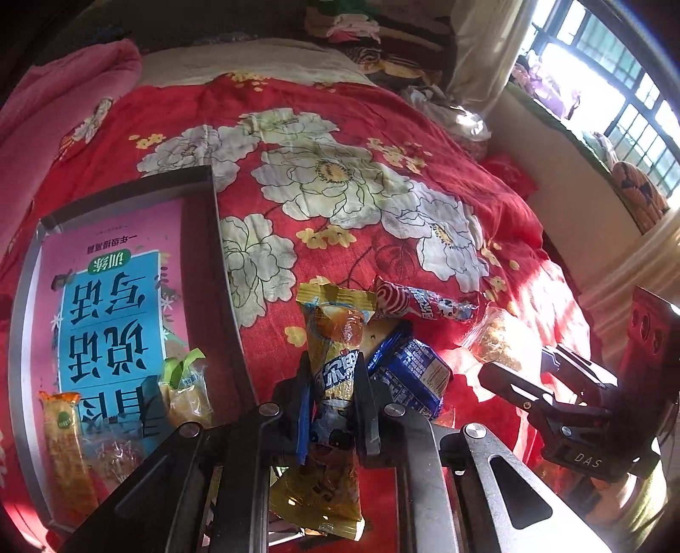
Which is nearer to the camera, would you say: the long yellow-and-blue snack packet at (336, 340) or the grey tray at (204, 238)? Return JSON.
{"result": "long yellow-and-blue snack packet"}
Which is nearer to the camera, would you say: the red flowered blanket at (340, 179) or the green-tied packet at (187, 387)? Return JSON.
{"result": "green-tied packet"}
Which is nearer to the camera, would you say: the spot at (181, 482) or the red candy packet at (421, 300)? Return JSON.
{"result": "spot at (181, 482)"}
Which is nearer to the camera, would you say: the blue biscuit packet at (412, 374) or the spot at (315, 402)? Return JSON.
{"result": "spot at (315, 402)"}
Which is nearer to the camera, would you say: the spot at (221, 349) or the spot at (368, 112)? Return JSON.
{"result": "spot at (221, 349)"}
Which is nearer to the camera, would you say: the spot at (409, 219) or the spot at (115, 292)? Return JSON.
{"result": "spot at (115, 292)"}
Can you tell how far the spot at (254, 242) is from the camera in millimetres? No need to be exact. Return JSON.
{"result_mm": 216}
